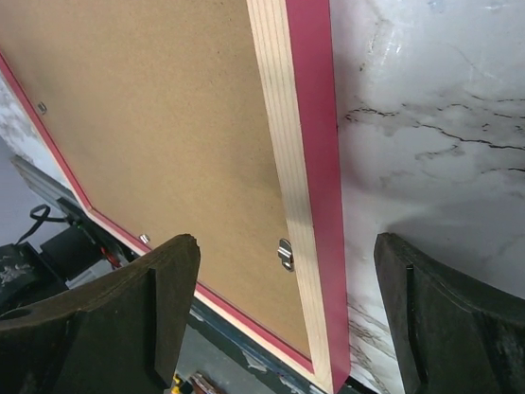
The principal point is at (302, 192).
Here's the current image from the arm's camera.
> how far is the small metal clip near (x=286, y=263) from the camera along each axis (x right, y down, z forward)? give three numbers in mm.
(-8, 36, 189)
